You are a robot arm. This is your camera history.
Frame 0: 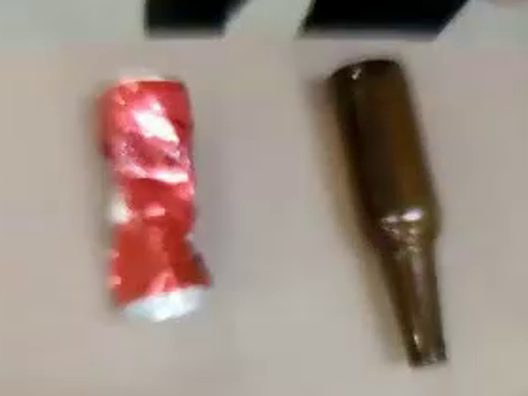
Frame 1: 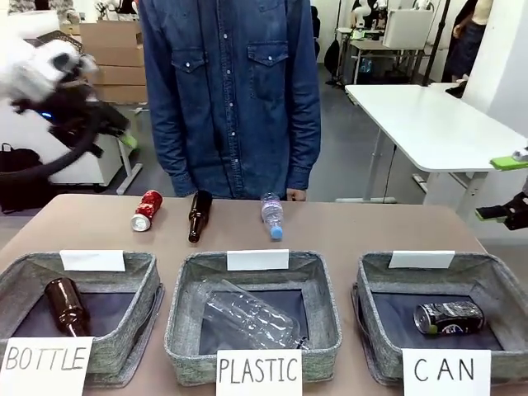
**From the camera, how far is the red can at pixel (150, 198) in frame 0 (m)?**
About 0.358m

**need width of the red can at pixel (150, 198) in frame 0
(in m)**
About 0.046m

